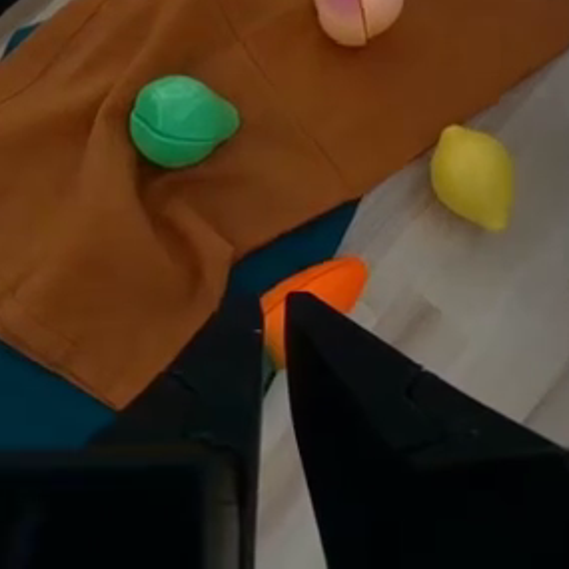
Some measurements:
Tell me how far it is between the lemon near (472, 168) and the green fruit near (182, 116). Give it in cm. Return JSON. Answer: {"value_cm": 15.9}
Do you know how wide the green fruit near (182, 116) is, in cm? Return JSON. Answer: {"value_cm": 4.9}
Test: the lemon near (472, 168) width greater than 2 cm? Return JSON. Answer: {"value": true}
